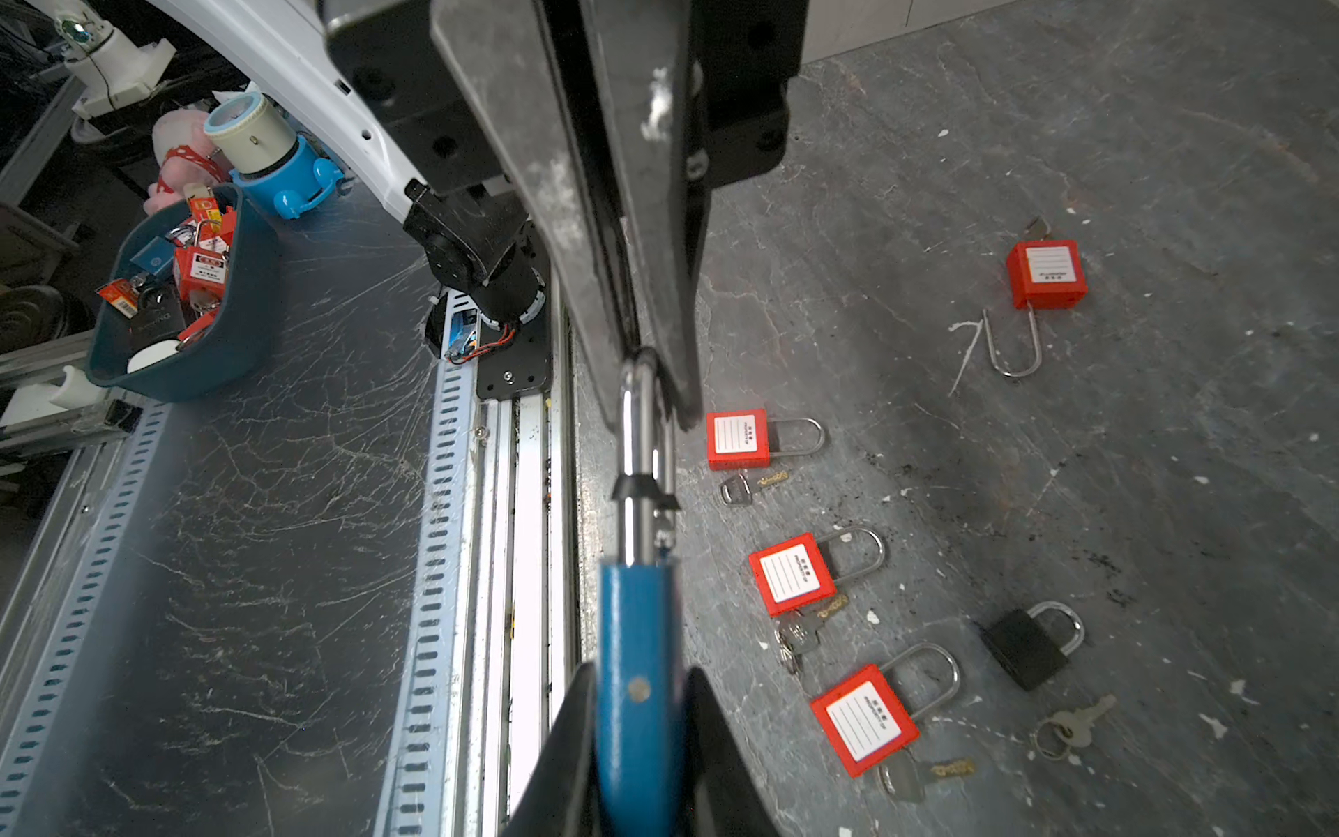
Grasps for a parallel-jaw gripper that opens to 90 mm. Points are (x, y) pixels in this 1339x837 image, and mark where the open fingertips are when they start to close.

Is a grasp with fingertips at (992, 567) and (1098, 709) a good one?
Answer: Yes

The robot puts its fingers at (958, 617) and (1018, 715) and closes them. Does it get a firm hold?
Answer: No

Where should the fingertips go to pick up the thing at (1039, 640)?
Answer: [[995, 591], [1076, 684]]

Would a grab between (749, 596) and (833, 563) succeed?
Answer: Yes

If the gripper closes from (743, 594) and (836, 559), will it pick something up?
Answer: Yes

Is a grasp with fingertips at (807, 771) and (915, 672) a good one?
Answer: Yes

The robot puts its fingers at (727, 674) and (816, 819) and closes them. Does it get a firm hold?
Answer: No

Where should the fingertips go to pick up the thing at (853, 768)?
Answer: [[810, 748], [905, 684]]

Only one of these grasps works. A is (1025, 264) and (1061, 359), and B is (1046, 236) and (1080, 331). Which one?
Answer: B

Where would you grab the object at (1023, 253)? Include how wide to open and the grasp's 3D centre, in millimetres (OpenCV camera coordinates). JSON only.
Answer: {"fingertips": [[978, 282], [1102, 281]], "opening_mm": 81, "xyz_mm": [307, -99, 363]}

